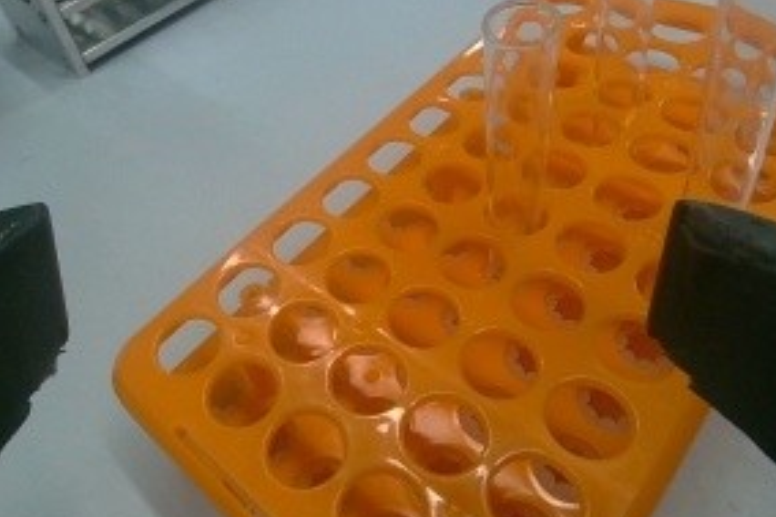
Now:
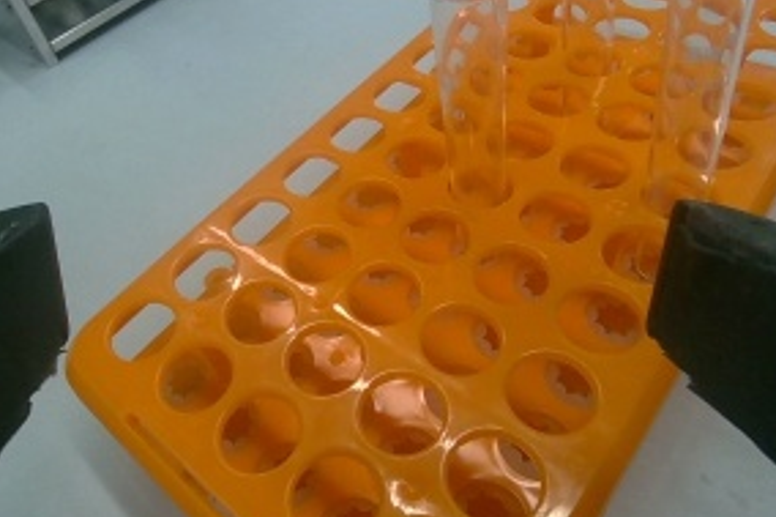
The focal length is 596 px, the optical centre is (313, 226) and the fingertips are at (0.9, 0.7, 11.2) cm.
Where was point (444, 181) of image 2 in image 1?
[480, 207]
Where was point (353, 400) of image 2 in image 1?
[396, 420]
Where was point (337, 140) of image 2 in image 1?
[373, 163]
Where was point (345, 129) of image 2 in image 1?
[380, 152]
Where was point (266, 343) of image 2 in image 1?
[310, 362]
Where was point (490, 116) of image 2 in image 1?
[528, 145]
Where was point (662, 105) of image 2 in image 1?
[698, 140]
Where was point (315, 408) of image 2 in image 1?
[359, 427]
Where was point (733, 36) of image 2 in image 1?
[773, 79]
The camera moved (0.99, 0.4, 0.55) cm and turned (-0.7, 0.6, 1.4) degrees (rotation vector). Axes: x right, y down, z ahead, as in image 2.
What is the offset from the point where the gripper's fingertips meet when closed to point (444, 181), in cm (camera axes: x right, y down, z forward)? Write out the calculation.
In image 1: (480, 207)
Lens distortion: small
With the camera's turn undone = (480, 207) rotated by (0.7, -0.6, -1.4) degrees = (473, 196)
Parallax in x = 473 - 444 = 29 px
Pixels from centre = 473 - 313 = 160 px
Depth = (focal length × move right - pixels from centre × move ahead) / parallax = (596 × 0.99 - 160 × 0.55) / 29 = (590.04 - 88) / 29 = 502.04 / 29 = 17.3 cm
Right of the camera = (x - centre x) × depth / focal length = (444 - 313) × 17.3 / 596 = 3.8 cm
Down from the camera = (y - centre y) × depth / focal length = (181 - 226) × 17.3 / 596 = -1.3 cm
From the fingertips = (right, down, depth) - fingertips = (3.8, -1.3, 17.3) - (0.9, 0.7, 11.2) = (2.9, -2.0, 6.1) cm
If I closed now, would that point be between the fingertips? no
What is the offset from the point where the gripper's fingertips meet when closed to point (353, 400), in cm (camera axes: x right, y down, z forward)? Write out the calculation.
In image 1: (396, 420)
Lens distortion: small
With the camera's turn undone = (396, 420) rotated by (0.7, -0.6, -1.4) degrees = (394, 410)
Parallax in x = 394 - 353 = 41 px
Pixels from centre = 394 - 313 = 81 px
Depth = (focal length × move right - pixels from centre × move ahead) / parallax = (596 × 0.99 - 81 × 0.55) / 41 = (590.04 - 44.55) / 41 = 545.49 / 41 = 13.3 cm
Right of the camera = (x - centre x) × depth / focal length = (353 - 313) × 13.3 / 596 = 0.9 cm
Down from the camera = (y - centre y) × depth / focal length = (400 - 226) × 13.3 / 596 = 3.9 cm
From the fingertips = (right, down, depth) - fingertips = (0.9, 3.9, 13.3) - (0.9, 0.7, 11.2) = (0.0, 3.2, 2.1) cm
If I closed now, would that point be between the fingertips? no
